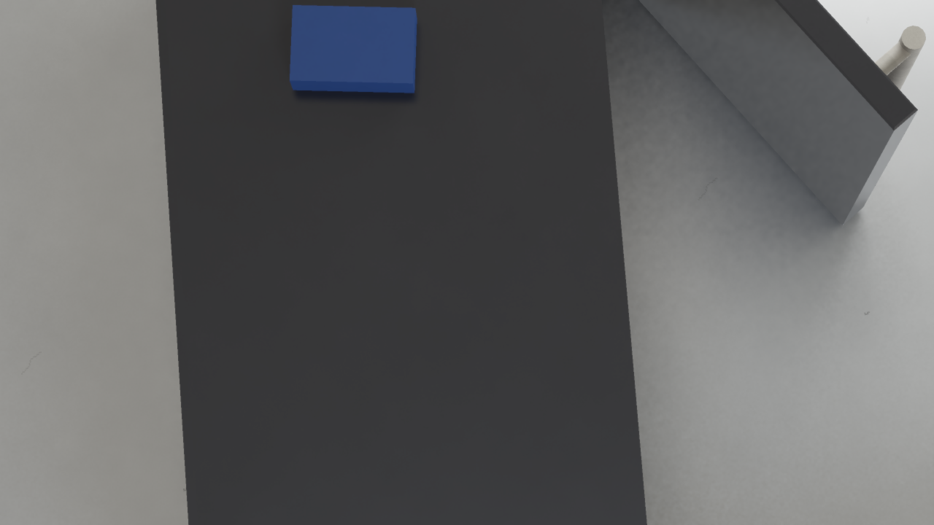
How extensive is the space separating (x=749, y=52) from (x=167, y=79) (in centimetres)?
28.8

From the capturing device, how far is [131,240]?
158.9 centimetres

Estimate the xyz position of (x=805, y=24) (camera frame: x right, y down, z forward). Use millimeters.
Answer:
(147, -103, 1356)

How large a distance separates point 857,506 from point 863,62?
293mm

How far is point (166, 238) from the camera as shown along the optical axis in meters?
1.588

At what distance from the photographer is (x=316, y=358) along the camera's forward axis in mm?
1337

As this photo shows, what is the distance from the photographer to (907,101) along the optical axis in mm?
1350

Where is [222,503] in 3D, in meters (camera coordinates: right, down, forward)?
(-0.104, 0.102, 1.328)

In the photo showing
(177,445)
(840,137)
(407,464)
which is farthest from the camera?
(177,445)

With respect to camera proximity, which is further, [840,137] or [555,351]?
[840,137]

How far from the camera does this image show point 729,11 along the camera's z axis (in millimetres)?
1447

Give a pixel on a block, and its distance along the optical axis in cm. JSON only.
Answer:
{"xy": [353, 49], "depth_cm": 134.0}

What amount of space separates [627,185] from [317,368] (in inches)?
11.88

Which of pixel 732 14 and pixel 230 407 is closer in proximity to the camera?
pixel 230 407

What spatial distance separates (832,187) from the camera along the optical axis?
1535 mm

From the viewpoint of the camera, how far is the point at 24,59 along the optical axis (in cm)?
160.5

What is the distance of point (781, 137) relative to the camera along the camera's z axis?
5.082 feet

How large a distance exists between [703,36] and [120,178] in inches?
12.06
